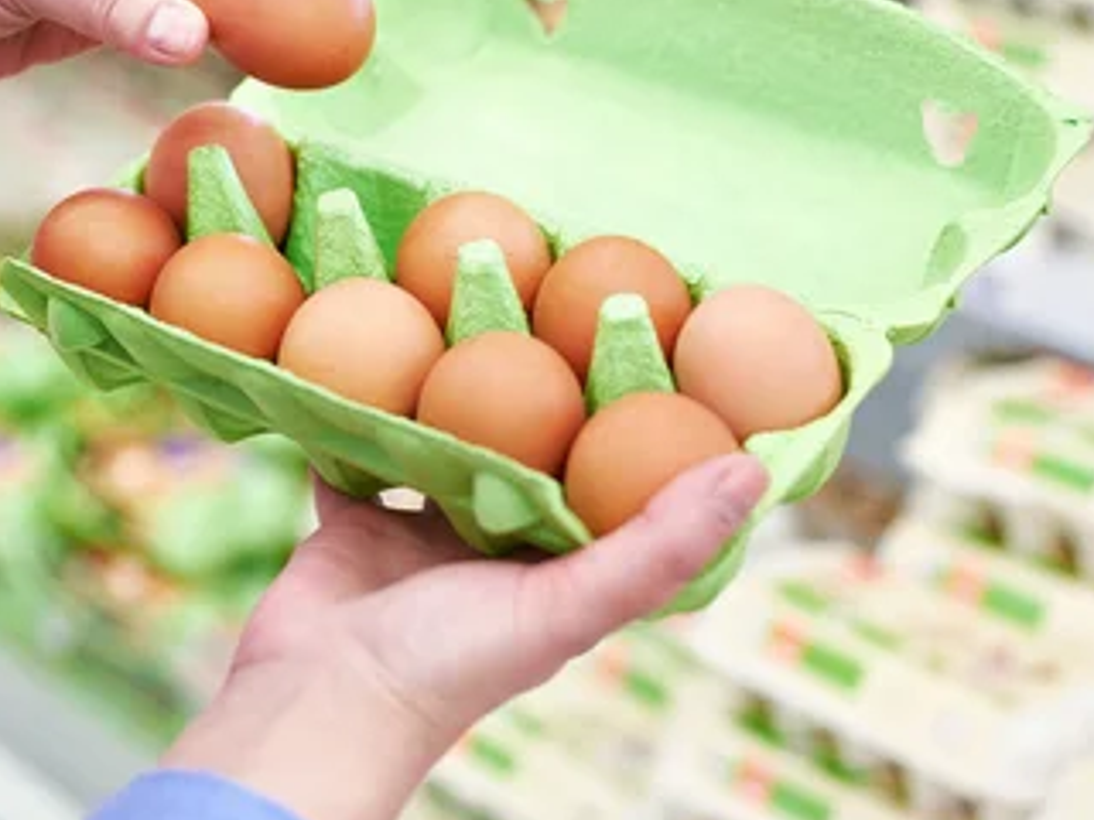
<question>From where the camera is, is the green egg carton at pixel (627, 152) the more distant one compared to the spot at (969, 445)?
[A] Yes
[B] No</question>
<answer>B</answer>
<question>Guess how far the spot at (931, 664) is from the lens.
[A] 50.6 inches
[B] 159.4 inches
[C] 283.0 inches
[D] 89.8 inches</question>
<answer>A</answer>
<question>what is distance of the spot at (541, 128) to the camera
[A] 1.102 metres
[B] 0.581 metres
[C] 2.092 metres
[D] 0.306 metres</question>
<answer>A</answer>
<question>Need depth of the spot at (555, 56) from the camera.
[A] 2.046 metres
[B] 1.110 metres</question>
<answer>B</answer>
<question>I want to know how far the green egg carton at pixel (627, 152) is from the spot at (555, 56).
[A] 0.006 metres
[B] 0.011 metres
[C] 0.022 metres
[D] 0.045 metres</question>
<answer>D</answer>
